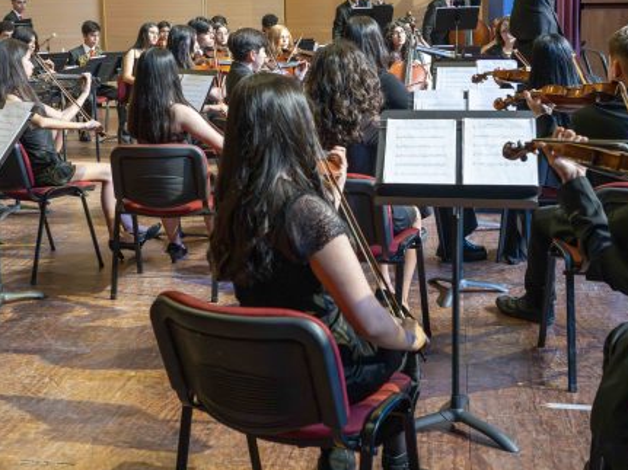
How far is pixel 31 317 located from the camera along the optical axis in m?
4.27

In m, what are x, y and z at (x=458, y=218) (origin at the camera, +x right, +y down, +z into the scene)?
(0.46, -0.05, 3.01)

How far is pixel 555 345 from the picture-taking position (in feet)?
12.4

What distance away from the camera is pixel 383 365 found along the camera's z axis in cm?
228

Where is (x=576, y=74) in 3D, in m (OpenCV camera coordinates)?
(1.21, -0.74, 4.32)

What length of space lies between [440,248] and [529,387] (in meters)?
1.66

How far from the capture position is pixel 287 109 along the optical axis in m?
2.10

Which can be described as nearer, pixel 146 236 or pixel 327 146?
pixel 327 146

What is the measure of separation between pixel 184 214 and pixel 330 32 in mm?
7709

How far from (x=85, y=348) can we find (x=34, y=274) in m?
1.02

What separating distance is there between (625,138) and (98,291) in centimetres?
260

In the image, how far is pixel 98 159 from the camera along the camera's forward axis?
25.8 feet

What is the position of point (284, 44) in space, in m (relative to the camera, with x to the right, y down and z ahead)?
(-0.22, -1.46, 7.13)

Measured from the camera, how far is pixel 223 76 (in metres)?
7.15

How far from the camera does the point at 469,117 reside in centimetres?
303

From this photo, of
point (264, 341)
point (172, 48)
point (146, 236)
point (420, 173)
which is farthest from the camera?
point (172, 48)

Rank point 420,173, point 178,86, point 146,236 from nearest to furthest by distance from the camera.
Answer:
point 420,173
point 178,86
point 146,236

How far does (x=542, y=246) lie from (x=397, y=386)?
1.82 metres

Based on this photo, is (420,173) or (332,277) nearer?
(332,277)

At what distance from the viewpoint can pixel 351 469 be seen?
282cm

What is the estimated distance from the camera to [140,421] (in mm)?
3183

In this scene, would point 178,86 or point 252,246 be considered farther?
point 178,86

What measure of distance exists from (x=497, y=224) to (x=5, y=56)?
117 inches
